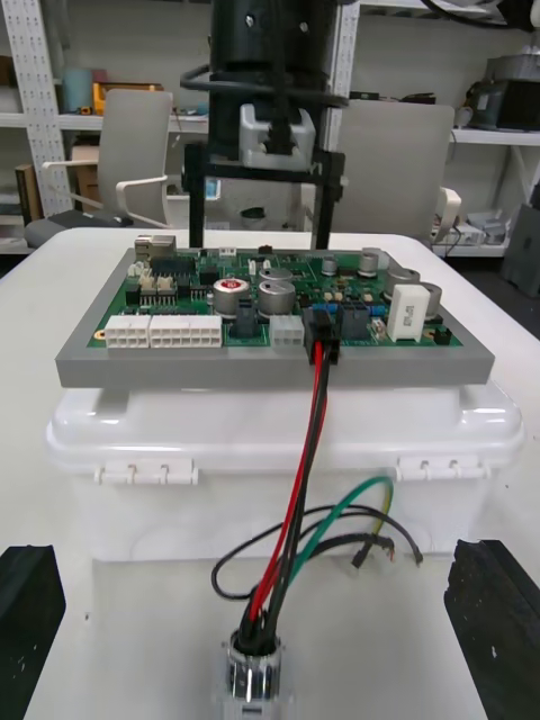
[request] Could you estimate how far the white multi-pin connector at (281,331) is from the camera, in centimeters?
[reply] 19.4 centimeters.
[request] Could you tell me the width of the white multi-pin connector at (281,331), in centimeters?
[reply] 1.5 centimeters.
